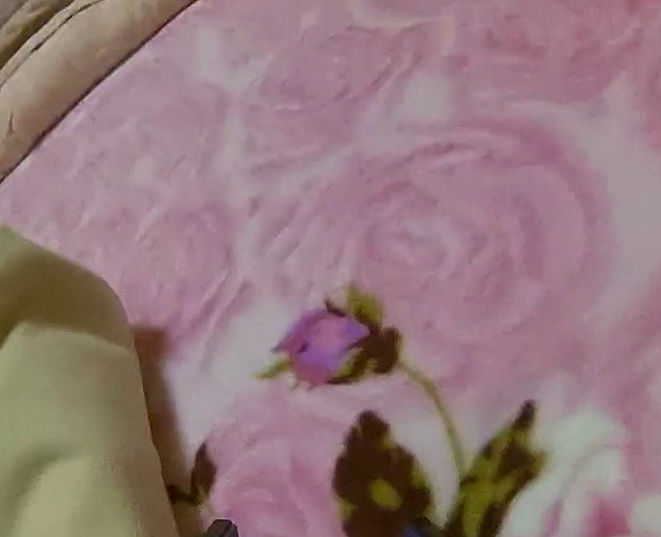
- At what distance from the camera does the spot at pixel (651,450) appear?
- 0.153 meters
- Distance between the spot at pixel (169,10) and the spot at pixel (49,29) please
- 0.142 meters
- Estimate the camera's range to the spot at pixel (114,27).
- 0.556 meters
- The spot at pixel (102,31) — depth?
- 0.557 meters
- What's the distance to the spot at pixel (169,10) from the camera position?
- 0.554 meters
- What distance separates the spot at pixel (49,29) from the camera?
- 0.564 meters
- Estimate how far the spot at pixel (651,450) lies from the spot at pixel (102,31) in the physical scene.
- 0.608 meters
